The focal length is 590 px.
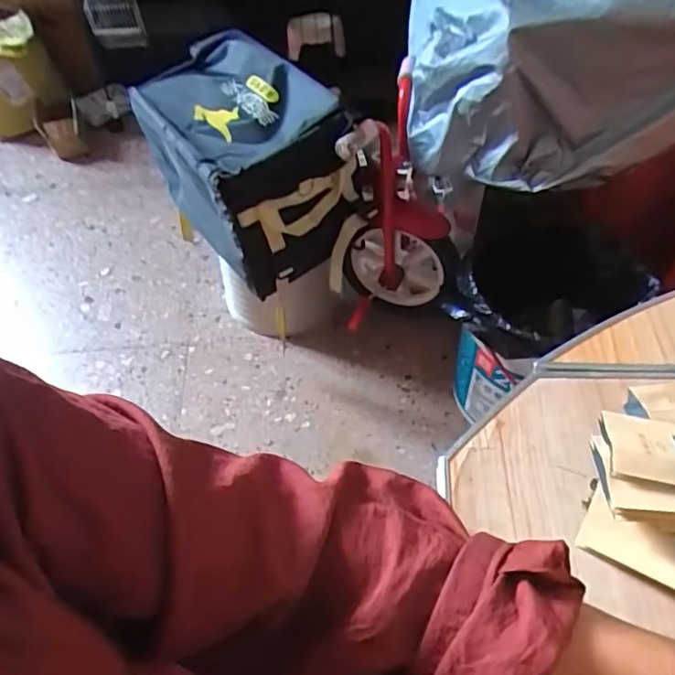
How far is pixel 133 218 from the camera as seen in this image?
167.2 cm

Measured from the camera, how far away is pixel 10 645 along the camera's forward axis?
213mm

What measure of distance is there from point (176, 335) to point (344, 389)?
440 millimetres

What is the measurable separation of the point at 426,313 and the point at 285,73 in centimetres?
58.3

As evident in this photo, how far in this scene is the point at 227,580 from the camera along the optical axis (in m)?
0.280

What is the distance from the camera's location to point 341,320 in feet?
4.431

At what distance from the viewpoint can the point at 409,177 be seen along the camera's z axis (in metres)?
1.139

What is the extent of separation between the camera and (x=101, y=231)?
5.398 ft

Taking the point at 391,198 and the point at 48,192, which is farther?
the point at 48,192

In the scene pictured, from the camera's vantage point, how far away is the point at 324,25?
5.775ft

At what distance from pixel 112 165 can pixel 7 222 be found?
36.1 centimetres

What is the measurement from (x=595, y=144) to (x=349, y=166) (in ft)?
1.312

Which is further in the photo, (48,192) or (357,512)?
(48,192)

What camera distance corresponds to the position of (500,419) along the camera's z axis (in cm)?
39.5

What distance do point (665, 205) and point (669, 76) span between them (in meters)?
0.220

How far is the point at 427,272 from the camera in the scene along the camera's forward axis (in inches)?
51.23

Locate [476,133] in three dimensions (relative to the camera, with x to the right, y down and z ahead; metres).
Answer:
(0.223, -0.325, 0.936)

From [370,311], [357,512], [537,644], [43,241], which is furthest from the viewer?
[43,241]

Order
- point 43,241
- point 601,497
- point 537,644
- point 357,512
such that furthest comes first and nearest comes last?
1. point 43,241
2. point 601,497
3. point 357,512
4. point 537,644

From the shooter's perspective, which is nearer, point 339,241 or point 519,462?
point 519,462

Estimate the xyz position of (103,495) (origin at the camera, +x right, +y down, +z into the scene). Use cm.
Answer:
(-9.9, 6.7, 24.9)

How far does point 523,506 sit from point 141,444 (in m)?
0.234

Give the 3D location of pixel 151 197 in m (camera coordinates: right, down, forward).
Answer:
(-0.551, -0.415, 1.736)
